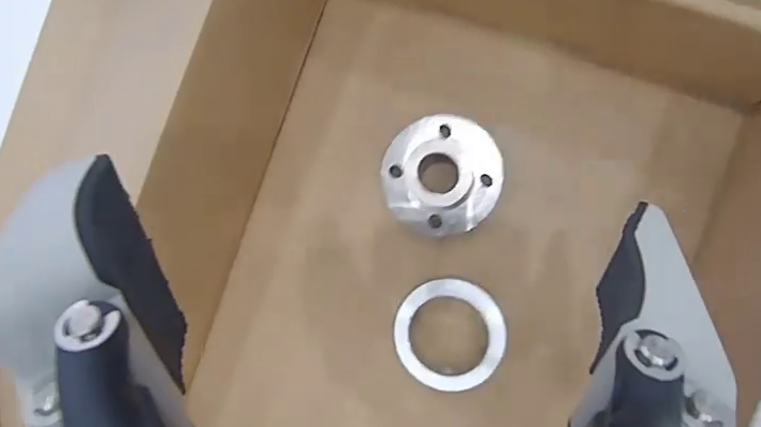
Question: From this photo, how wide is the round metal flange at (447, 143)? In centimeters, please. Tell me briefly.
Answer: About 5.5cm, judging by the image.

